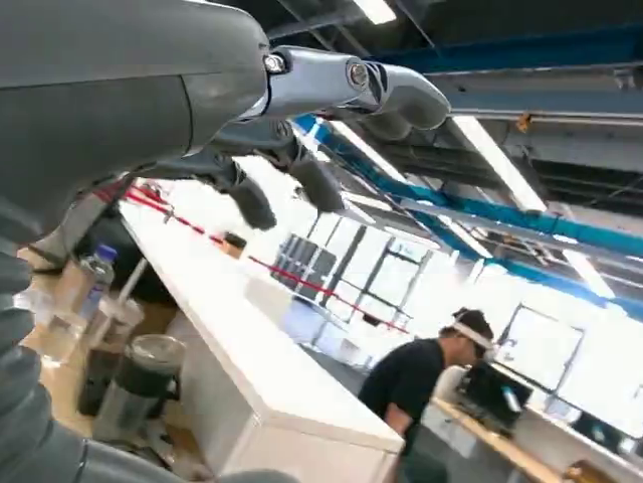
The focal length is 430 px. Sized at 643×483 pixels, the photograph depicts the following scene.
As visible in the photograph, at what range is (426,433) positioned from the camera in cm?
244.3

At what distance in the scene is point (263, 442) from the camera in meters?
0.381

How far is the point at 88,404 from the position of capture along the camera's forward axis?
665mm

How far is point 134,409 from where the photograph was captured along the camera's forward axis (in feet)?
2.057
